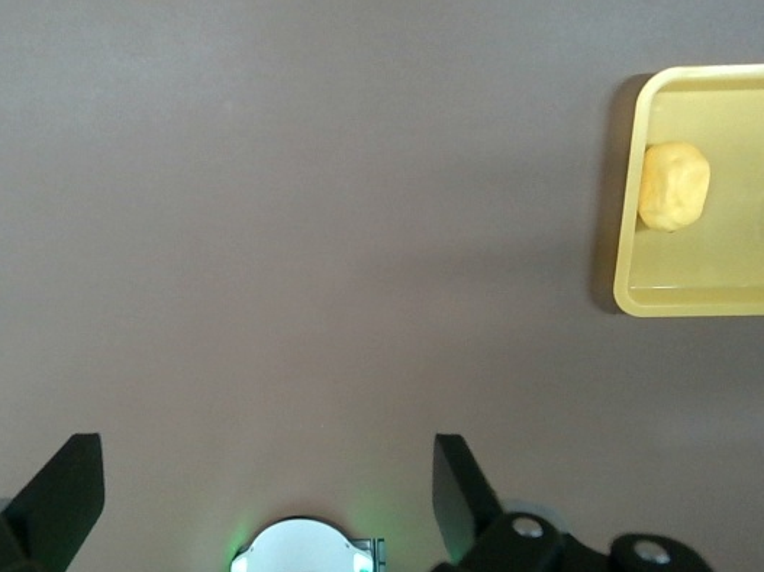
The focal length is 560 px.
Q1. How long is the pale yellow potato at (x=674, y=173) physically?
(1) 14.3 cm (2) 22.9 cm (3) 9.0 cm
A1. 3

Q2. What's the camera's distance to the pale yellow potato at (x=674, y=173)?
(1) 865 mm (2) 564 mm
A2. 2

